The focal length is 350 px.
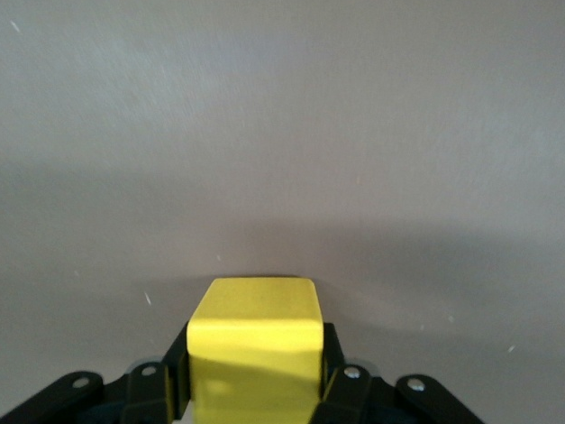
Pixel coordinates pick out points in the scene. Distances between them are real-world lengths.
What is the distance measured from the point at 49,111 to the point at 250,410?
0.533ft

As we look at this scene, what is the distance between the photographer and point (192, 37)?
16.0 cm

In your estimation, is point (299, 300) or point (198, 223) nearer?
point (299, 300)

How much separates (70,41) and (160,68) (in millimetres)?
43

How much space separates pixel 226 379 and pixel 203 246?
0.067 metres

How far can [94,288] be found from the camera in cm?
18.0

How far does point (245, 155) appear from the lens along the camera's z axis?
0.550 feet

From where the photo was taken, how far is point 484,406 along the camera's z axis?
186 millimetres

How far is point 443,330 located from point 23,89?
0.785ft

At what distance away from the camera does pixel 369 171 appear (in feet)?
0.550

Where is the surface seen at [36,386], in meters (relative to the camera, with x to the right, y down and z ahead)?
(-0.135, 0.096, 0.190)

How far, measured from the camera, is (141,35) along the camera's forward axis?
16.0 centimetres

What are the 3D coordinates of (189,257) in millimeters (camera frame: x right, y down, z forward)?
(-47, 23, 176)

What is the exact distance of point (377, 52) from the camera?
0.522 feet

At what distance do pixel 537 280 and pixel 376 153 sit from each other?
10.6cm

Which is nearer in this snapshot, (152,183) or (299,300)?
(299,300)

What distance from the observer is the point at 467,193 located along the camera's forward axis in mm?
168

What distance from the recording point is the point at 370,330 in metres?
0.180

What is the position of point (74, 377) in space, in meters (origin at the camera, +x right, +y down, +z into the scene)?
(-0.067, 0.053, 0.111)

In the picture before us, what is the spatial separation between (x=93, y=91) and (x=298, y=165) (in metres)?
0.103
